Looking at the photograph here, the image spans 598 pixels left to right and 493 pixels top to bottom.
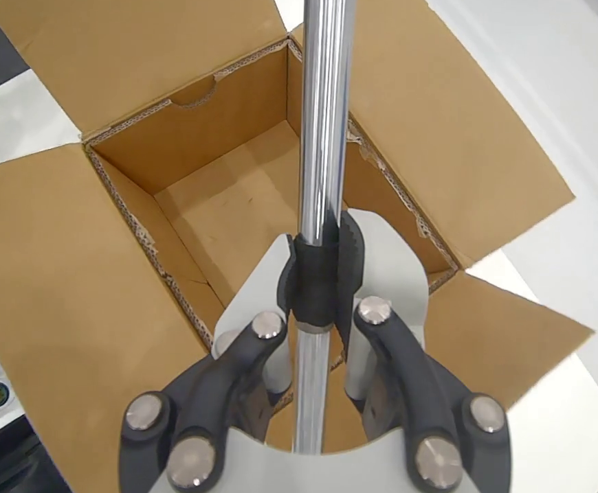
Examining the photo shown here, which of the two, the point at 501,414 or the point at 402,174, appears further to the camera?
the point at 402,174

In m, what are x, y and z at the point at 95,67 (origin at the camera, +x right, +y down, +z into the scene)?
(-0.177, -0.153, 0.287)

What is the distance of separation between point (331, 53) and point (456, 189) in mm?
245

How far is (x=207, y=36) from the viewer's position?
12.08 inches

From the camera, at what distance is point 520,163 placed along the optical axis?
0.278 m

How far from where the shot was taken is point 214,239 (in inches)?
17.77

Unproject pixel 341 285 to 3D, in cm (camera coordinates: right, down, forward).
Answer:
(1.4, 1.3, 10.8)

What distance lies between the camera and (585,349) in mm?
1086

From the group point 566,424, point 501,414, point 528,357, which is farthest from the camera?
point 566,424

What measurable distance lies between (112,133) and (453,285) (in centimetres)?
34.8

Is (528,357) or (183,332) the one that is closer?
(528,357)

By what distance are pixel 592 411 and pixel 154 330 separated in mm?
582

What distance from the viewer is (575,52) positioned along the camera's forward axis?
1.251 metres

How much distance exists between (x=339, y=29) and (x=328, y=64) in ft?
0.036

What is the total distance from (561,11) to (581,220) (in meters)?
1.004

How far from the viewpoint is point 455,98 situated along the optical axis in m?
0.287

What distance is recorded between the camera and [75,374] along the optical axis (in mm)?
252

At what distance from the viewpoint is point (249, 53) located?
12.87 inches

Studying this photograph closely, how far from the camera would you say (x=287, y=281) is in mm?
104

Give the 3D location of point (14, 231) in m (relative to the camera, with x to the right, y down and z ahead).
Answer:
(-0.216, -0.010, 0.267)

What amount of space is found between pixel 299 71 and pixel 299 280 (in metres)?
0.316

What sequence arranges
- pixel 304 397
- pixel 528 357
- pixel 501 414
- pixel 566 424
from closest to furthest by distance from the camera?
pixel 501 414 → pixel 304 397 → pixel 528 357 → pixel 566 424

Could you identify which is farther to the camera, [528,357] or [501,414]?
[528,357]
